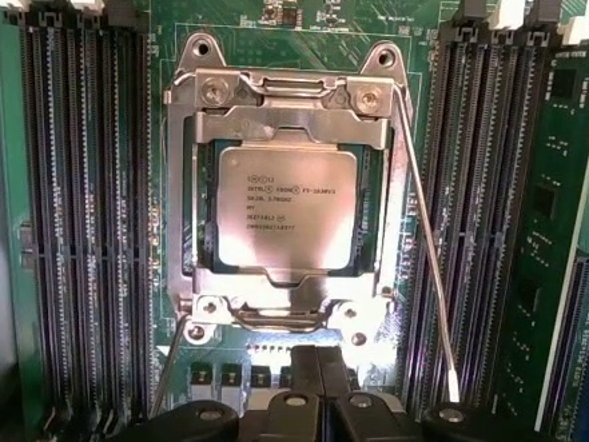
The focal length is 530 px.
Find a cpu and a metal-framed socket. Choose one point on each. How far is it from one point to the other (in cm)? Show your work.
Cpu: pixel (286, 207), depth ≈ 16.5 cm
Metal-framed socket: pixel (285, 99), depth ≈ 15.9 cm
Offset across the image ≈ 3.3 cm
Depth offset = 16.5 − 15.9 = 0.6 cm
Distance = √(offset across the image² + depth offset²) = √(3.3² + 0.6²) = 3.4 cm
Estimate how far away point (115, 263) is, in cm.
17.5
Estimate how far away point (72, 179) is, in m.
0.167
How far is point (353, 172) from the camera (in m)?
0.162
